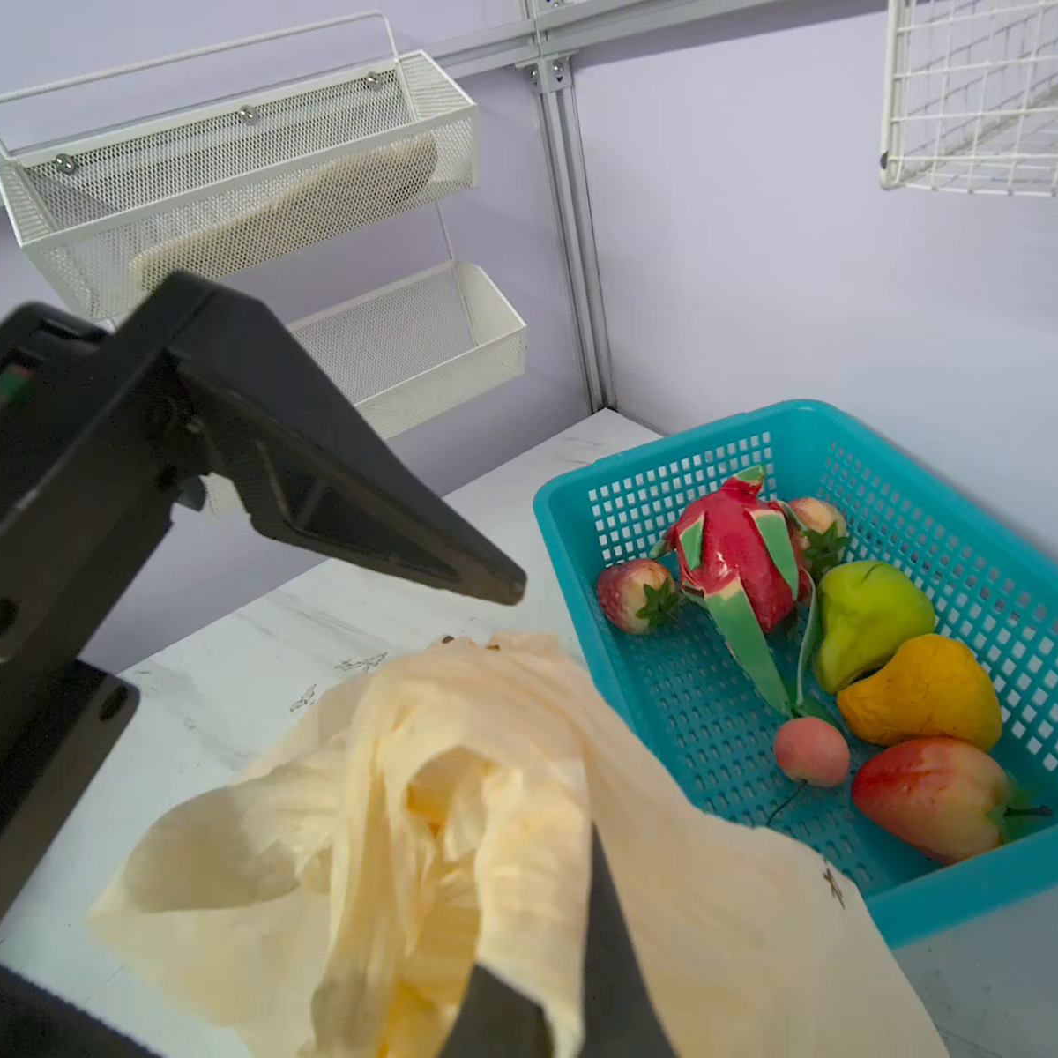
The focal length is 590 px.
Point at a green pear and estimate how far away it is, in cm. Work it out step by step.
Position in the image: (869, 618)
Edge pixels: (819, 641), (911, 582)
Size in the image = √((911 − 819)² + (641 − 582)²) = 109 px
Actual size ≈ 6.8 cm
Distance = focal length × actual size / size in the image = 590 × 6.8 / 109 = 36.8 cm
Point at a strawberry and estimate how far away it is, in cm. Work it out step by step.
Position in the image: (636, 596)
Edge pixels: (618, 564), (655, 620)
Size in the image = √((655 − 618)² + (620 − 564)²) = 67 px
Actual size ≈ 5.0 cm
Distance = focal length × actual size / size in the image = 590 × 5.0 / 67 = 44.0 cm
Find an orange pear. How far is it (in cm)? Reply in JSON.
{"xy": [920, 690], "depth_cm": 34.3}
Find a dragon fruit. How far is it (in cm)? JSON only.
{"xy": [737, 558], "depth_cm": 42.0}
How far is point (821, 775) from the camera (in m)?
0.348
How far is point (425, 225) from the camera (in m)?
0.620
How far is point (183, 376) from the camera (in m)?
0.110
